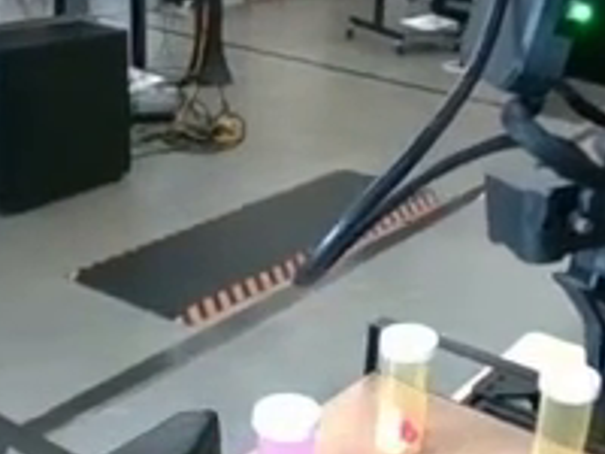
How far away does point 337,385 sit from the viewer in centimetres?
242.8

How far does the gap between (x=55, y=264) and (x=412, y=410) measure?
8.843 ft

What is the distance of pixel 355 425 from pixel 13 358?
2170mm

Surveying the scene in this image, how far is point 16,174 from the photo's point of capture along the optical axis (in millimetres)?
3368

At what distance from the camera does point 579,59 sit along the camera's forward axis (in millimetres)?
391

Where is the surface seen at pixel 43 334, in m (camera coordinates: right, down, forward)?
(-0.677, 0.287, 2.647)

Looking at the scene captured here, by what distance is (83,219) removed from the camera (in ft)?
11.144

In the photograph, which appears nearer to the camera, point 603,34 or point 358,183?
point 603,34

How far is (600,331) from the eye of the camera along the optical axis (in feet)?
1.477

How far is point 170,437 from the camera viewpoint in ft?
0.317

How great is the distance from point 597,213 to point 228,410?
196.8cm

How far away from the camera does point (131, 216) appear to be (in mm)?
3446

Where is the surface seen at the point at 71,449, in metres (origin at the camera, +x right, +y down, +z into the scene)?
(-0.498, 0.484, 2.149)

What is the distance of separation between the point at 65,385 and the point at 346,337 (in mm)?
749

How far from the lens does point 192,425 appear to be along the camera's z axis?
3.97 inches

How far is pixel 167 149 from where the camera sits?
13.534ft

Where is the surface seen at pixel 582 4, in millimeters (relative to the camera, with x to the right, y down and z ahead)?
(111, -88, 385)

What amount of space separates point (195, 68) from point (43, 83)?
1465 mm

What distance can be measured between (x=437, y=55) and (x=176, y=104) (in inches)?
79.16
